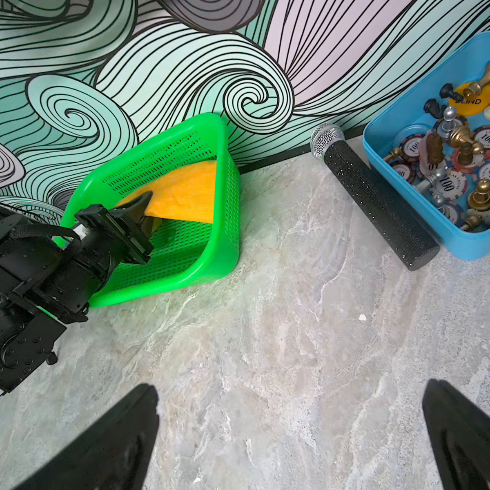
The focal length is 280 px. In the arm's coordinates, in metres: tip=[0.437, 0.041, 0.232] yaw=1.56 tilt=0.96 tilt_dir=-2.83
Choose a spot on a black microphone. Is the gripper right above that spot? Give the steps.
Black microphone: pixel (379, 203)
Going straight down, the gripper lands at: (376, 386)
Gap right in the image ~ 0.031 m
Gap up in the image ~ 0.174 m
Image right, in the arm's axes = (cos(yaw), sin(yaw)) = (cos(1.56), sin(1.56)) = (0.011, 1.000)
Image up, in the arm's axes = (-sin(yaw), cos(yaw)) = (-1.000, 0.011)
Move = gap right * image right + gap up * image up = 0.031 * (0.011, 1.000) + 0.174 * (-1.000, 0.011) = (-0.174, 0.033) m
Target = tip + move = (0.437, 0.041) + (-0.174, 0.033) = (0.263, 0.074) m
Distance to move = sqrt((-0.174)**2 + 0.033**2) = 0.177 m
Lined up (within 0.02 m)? 0.177 >= 0.02, so no
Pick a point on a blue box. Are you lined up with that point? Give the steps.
Blue box: pixel (477, 243)
Going straight down, the gripper lands at: (376, 386)
Gap right in the image ~ 0.110 m
Gap up in the image ~ 0.112 m
Image right, in the arm's axes = (cos(yaw), sin(yaw)) = (cos(1.56), sin(1.56)) = (0.011, 1.000)
Image up, in the arm's axes = (-sin(yaw), cos(yaw)) = (-1.000, 0.011)
Move = gap right * image right + gap up * image up = 0.110 * (0.011, 1.000) + 0.112 * (-1.000, 0.011) = (-0.111, 0.111) m
Target = tip + move = (0.437, 0.041) + (-0.111, 0.111) = (0.326, 0.152) m
Distance to move = sqrt((-0.111)**2 + 0.111**2) = 0.157 m
Lined up (within 0.02 m)? 0.157 >= 0.02, so no
